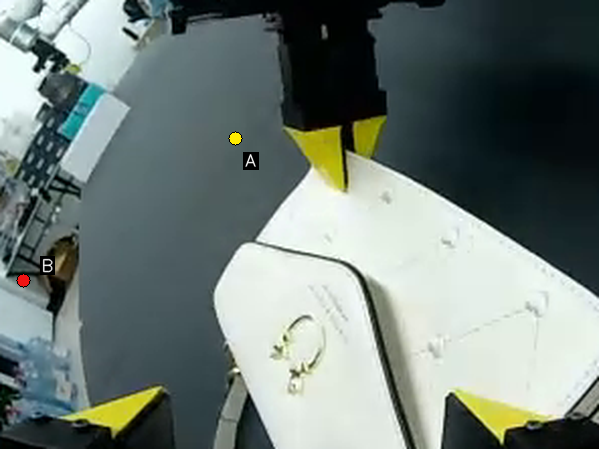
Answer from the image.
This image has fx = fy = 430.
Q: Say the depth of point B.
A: approx. 479 centimeters
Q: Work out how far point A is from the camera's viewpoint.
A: approx. 51 centimeters
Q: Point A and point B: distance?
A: approx. 564 centimeters
